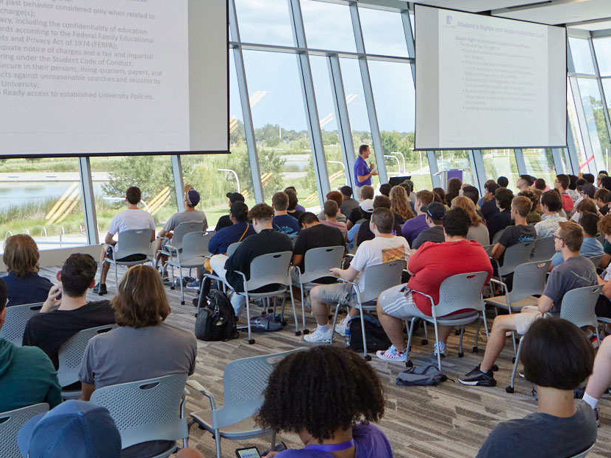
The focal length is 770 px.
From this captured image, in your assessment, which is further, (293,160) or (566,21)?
(566,21)

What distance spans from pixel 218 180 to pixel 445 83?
449 centimetres

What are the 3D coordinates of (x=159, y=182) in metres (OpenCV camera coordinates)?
(-2.31, -0.74, 12.47)

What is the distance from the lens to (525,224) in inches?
290

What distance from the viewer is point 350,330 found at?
6818 mm

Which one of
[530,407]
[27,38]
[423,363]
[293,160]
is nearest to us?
[530,407]

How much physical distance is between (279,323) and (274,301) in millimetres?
681

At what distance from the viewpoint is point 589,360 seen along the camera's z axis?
2553 mm

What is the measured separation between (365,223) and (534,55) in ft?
31.1

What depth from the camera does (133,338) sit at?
3.62m

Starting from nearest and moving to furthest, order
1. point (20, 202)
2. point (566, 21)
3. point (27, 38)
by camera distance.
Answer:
point (27, 38) → point (20, 202) → point (566, 21)

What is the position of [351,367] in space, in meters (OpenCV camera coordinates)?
(0.14, 0.42, 2.29)

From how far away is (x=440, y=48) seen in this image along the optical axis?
45.1ft

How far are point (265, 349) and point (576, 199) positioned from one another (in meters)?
6.09

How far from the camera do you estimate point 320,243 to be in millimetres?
7228

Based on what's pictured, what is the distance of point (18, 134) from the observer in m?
9.67

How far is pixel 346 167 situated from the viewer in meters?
14.3

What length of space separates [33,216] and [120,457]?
10399 millimetres

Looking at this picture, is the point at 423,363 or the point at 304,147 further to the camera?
the point at 304,147

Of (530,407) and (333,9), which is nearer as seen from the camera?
(530,407)

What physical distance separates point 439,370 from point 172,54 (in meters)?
6.61

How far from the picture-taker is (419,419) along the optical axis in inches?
199

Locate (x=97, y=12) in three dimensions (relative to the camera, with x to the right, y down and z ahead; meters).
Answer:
(-2.60, -2.72, 9.94)
